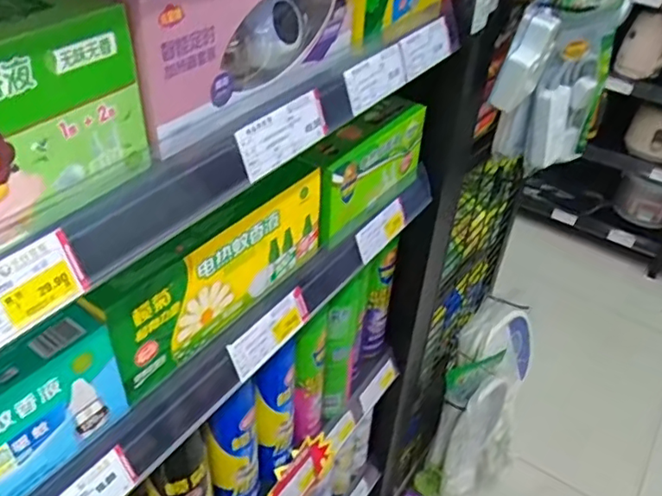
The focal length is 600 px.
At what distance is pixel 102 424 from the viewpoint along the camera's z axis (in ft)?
1.47

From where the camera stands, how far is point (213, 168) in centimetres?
41.8

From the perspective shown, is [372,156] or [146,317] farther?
[372,156]

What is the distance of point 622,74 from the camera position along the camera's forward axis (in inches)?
90.14

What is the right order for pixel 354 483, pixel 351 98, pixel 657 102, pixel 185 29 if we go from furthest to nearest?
pixel 657 102 → pixel 354 483 → pixel 351 98 → pixel 185 29

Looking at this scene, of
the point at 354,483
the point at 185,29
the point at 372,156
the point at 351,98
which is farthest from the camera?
the point at 354,483

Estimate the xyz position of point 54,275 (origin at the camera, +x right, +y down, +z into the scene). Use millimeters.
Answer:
(-148, 15, 319)

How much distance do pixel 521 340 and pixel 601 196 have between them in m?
1.46

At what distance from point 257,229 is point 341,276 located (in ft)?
0.59

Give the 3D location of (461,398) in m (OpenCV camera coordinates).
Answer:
(0.276, 0.318, 1.257)

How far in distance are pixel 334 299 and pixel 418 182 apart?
0.19 m

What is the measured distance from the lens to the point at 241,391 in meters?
0.64

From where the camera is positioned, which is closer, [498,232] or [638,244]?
[498,232]

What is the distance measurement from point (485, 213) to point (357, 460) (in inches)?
21.00

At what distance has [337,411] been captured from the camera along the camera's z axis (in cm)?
86.1

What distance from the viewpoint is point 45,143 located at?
12.09 inches

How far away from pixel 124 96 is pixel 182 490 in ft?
1.33

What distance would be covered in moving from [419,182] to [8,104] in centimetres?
54.8

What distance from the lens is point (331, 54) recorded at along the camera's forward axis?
501 millimetres

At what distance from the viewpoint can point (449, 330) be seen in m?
1.27

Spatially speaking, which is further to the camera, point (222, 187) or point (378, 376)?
point (378, 376)

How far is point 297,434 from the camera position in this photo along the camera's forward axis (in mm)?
828

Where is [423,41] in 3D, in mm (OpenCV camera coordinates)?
(91, -204, 589)
